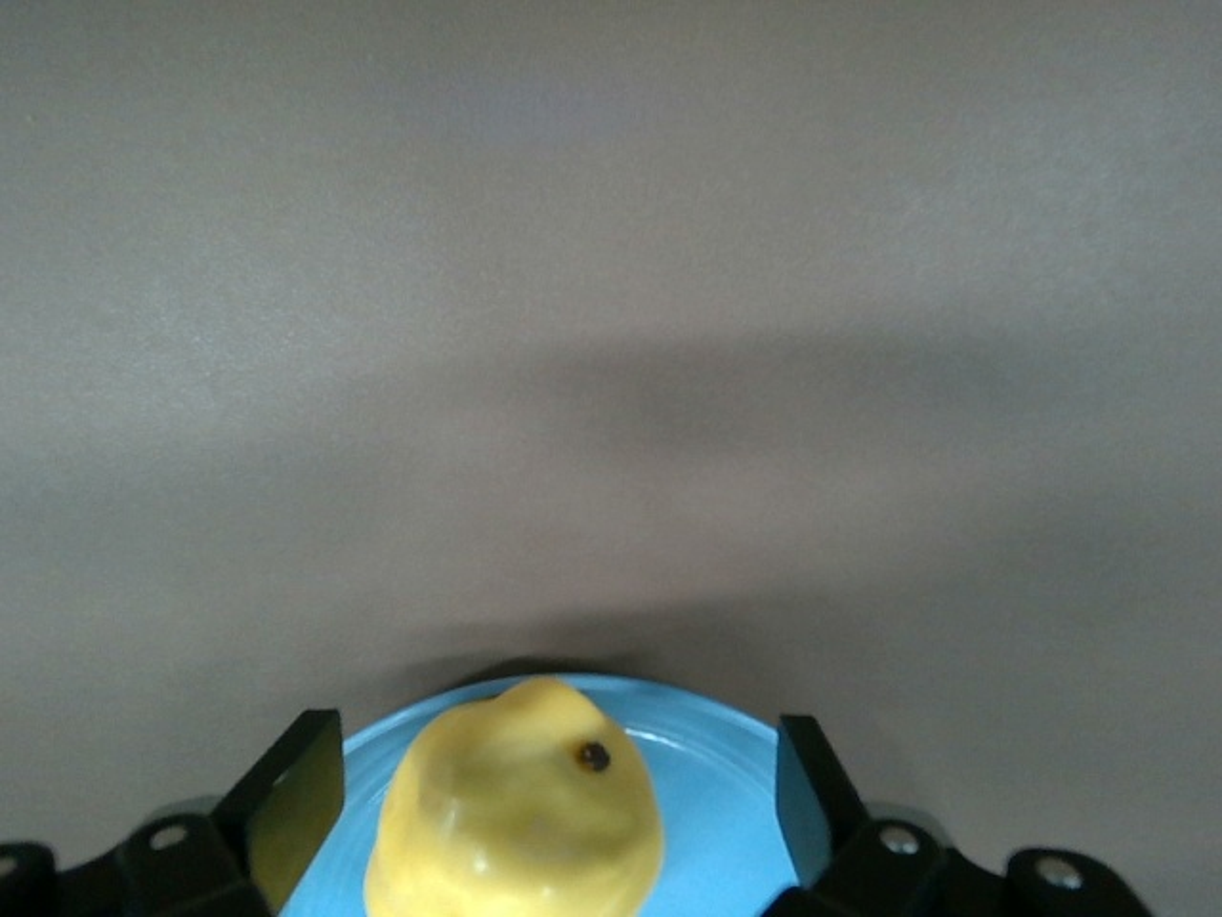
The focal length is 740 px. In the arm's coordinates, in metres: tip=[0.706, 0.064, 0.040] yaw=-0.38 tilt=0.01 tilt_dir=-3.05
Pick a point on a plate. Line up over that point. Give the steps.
Plate: pixel (711, 755)
Where the gripper would land: (567, 730)
Gap right in the picture ≈ 0.037 m
Gap up in the picture ≈ -0.024 m
Picture right, in the arm's axes = (cos(yaw), sin(yaw)) = (cos(-0.38), sin(-0.38)) = (0.929, -0.371)
Picture up, in the arm's axes = (-sin(yaw), cos(yaw)) = (0.371, 0.929)
Move = gap right × picture right + gap up × picture up = 0.037 × (0.929, -0.371) + (-0.024) × (0.371, 0.929) = (0.025, -0.036) m
Target = tip + move = (0.706, 0.064) + (0.025, -0.036) = (0.731, 0.028) m
Distance to move = √(0.025² + (-0.036)²) = 0.044 m
Lined up to begin with (within 0.02 m)? 0.044 ≥ 0.02, so no
